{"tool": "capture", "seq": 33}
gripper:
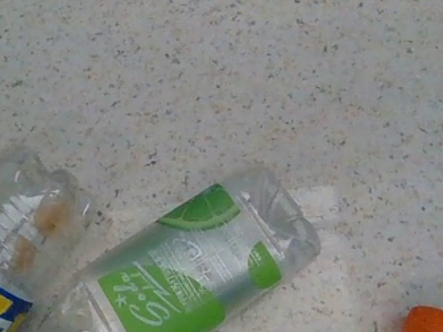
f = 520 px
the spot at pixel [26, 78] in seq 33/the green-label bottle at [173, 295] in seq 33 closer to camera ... The green-label bottle at [173, 295] in seq 33.
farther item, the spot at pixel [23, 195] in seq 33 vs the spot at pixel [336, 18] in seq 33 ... The spot at pixel [336, 18] in seq 33.
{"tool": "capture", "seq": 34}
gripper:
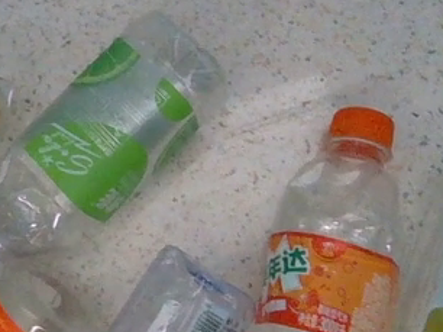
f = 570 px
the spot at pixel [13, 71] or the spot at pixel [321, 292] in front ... The spot at pixel [321, 292].
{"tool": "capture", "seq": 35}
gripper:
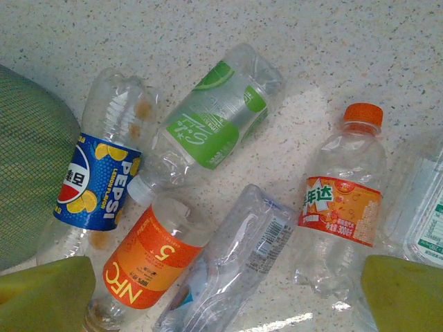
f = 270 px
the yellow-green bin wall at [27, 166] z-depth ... 21 cm.
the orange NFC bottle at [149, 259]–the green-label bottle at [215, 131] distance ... 11 cm.
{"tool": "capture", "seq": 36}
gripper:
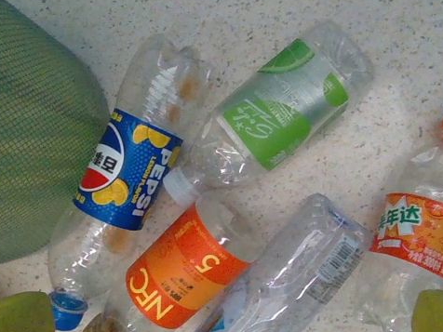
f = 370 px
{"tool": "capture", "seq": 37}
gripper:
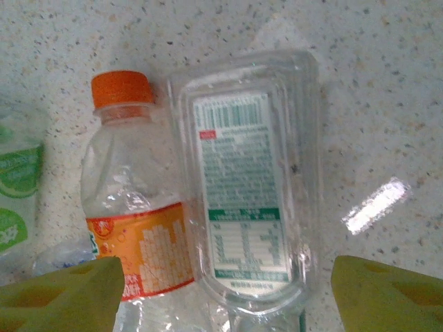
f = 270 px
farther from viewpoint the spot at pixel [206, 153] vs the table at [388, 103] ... The table at [388, 103].
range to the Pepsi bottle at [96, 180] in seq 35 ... 23 cm.
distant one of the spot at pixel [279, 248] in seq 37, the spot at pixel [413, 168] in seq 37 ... The spot at pixel [413, 168] in seq 37.
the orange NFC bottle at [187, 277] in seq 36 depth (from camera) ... 23 cm.
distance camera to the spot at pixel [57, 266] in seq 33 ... 27 cm.
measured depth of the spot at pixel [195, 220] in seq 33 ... 23 cm.
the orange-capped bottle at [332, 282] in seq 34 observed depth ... 25 cm.
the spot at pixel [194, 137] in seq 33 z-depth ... 31 cm.
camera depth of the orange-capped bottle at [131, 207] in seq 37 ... 12 cm.
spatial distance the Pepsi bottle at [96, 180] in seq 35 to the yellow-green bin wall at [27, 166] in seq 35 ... 5 cm.
